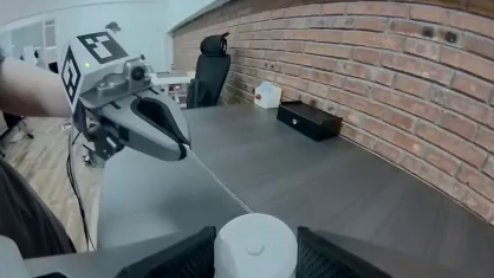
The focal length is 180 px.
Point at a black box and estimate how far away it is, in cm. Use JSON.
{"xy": [306, 118], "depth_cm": 65.9}
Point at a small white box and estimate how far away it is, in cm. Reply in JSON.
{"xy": [266, 94], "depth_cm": 92.7}
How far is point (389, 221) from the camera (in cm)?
32.0
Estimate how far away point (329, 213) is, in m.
0.343
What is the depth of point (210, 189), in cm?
38.0
